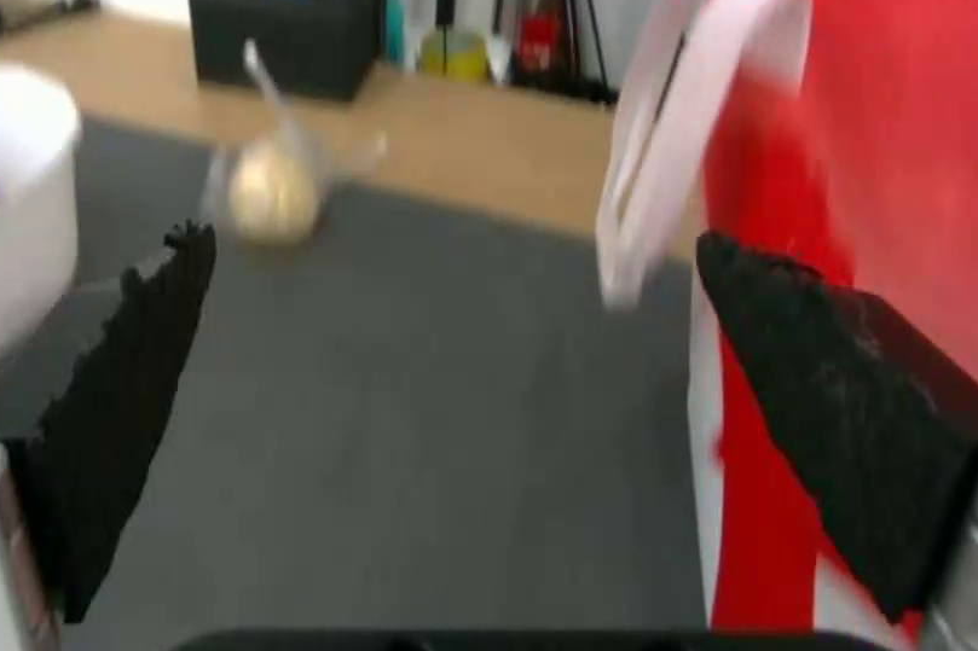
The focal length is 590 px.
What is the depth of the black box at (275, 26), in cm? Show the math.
Actual size ≈ 22.9 cm
Edges: (191, 14), (376, 42)
Size in the image = √((376 − 191)² + (42 − 14)²) = 187 px
Depth = focal length × actual size ÷ size in the image = 590 × 22.9 ÷ 187 = 72.3 cm
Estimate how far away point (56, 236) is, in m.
0.415
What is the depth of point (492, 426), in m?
0.389
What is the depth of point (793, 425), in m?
0.096
